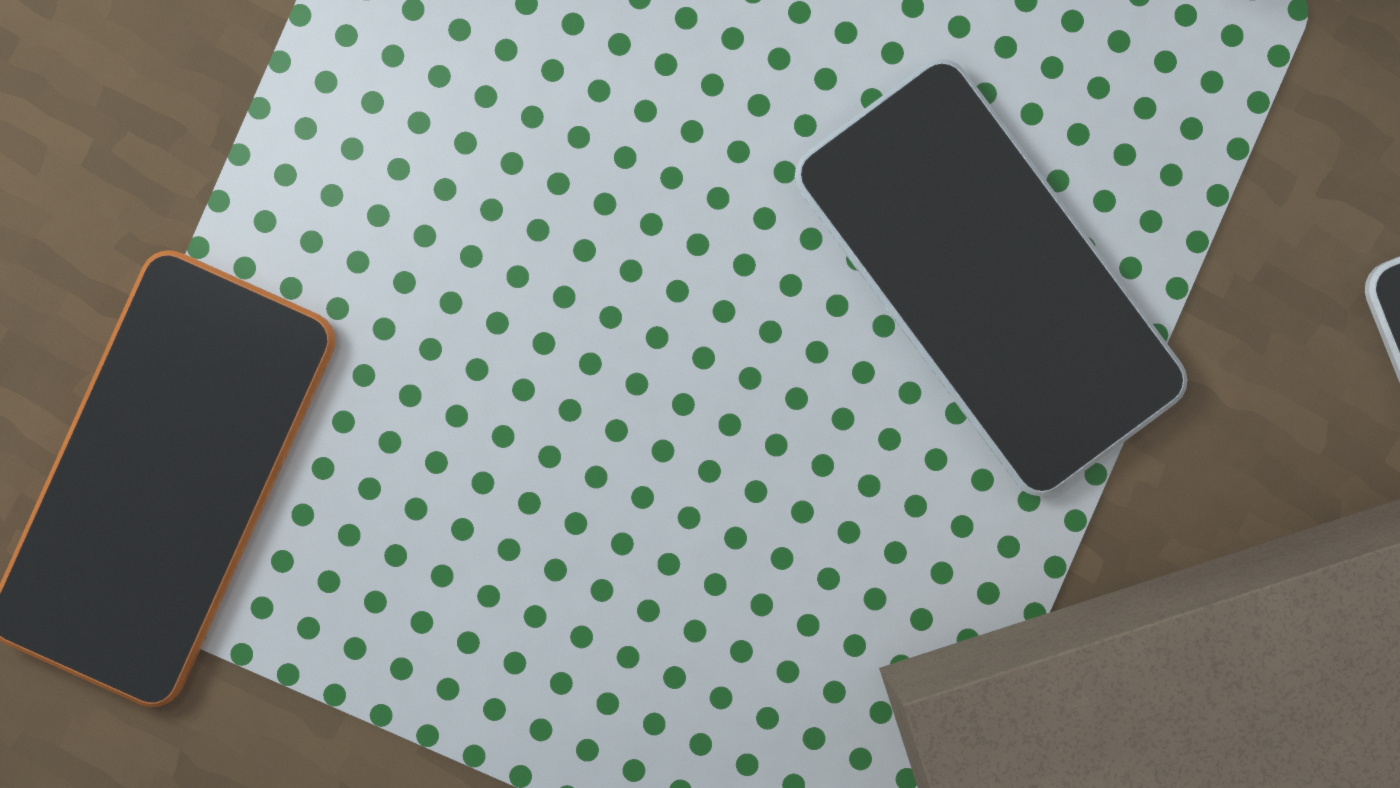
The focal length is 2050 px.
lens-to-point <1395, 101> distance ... 0.760 meters
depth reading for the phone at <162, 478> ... 0.750 meters
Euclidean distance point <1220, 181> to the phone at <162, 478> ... 0.404 meters
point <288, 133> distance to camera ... 0.759 meters
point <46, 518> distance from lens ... 0.750 meters
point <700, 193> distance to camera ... 0.759 meters
